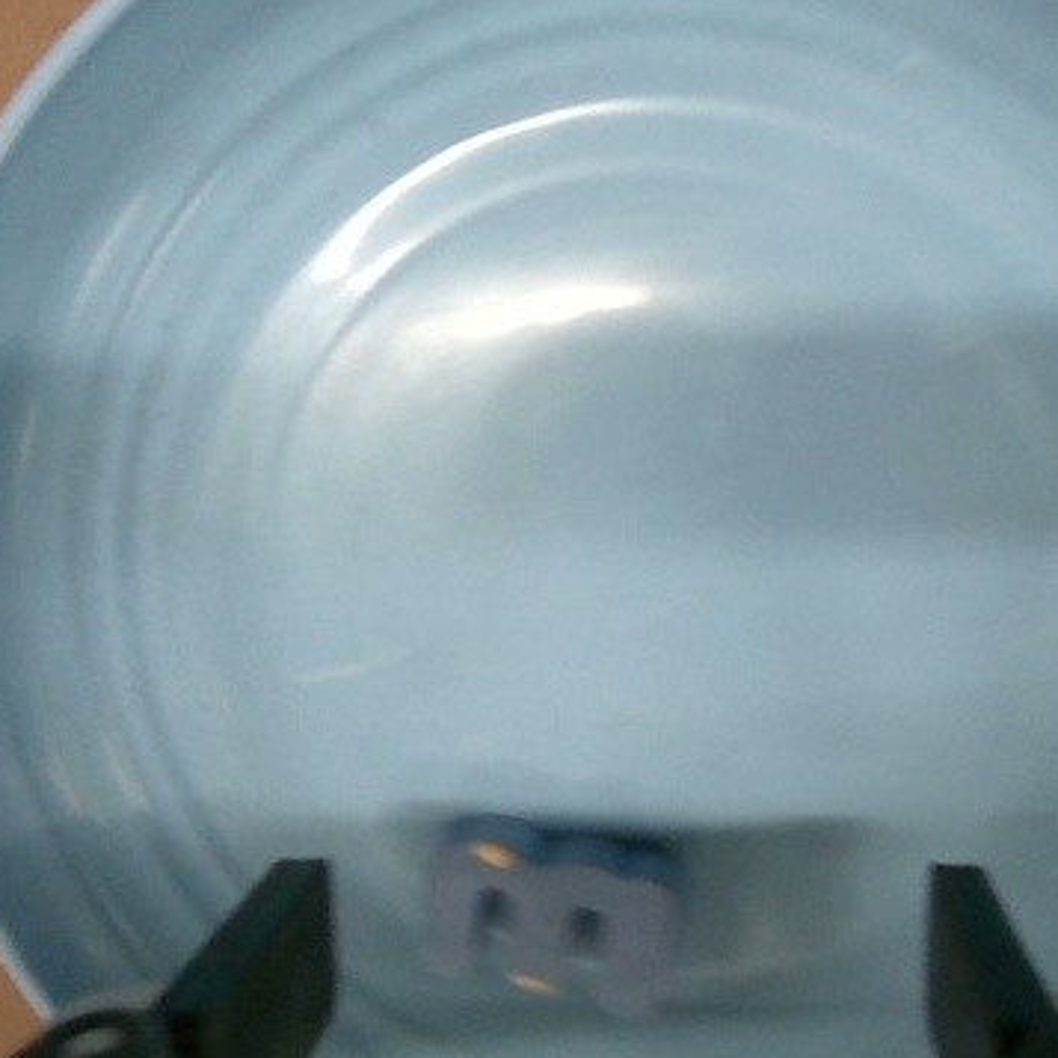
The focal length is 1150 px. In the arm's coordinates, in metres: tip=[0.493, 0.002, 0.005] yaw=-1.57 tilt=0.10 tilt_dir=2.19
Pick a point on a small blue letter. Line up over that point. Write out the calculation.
Small blue letter: at (549, 914)
Going straight down, the gripper lands at: (628, 938)
Error right in the image ≈ -0.012 m
Error up in the image ≈ 0.003 m
Image right, in the arm's axes = (cos(yaw), sin(yaw)) = (cos(-1.57), sin(-1.57)) = (0.001, -1.000)
Image up, in the arm's axes = (-sin(yaw), cos(yaw)) = (1.000, 0.001)
Move = error right × image right + error up × image up = -0.012 × (0.001, -1.000) + 0.003 × (1.000, 0.001) = (0.003, 0.012) m
New position = tip + move = (0.493, 0.002) + (0.003, 0.012) = (0.496, 0.014) m
Distance to move = √(0.003² + 0.012²) = 0.012 m
Lined up before moving (within 0.02 m)? 0.012 < 0.02, so yes
